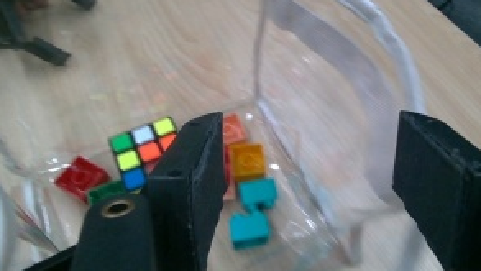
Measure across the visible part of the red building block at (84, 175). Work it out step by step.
True size ≈ 3.1 cm
Edge pixels: (73, 195), (92, 163)
Apparent size = √((92 − 73)² + (195 − 163)²) = 37 px
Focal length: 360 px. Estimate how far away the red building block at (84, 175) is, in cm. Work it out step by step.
Distance from the camera = focal length × true size ÷ apparent size = 360 × 3.1 ÷ 37 = 30.2 cm
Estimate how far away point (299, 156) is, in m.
0.369
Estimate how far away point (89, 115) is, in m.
0.373
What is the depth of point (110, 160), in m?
0.347
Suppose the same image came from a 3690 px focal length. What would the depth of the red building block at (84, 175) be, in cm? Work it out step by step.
Distance from the camera = focal length × true size ÷ apparent size = 3690 × 3.1 ÷ 37 = 309.2 cm
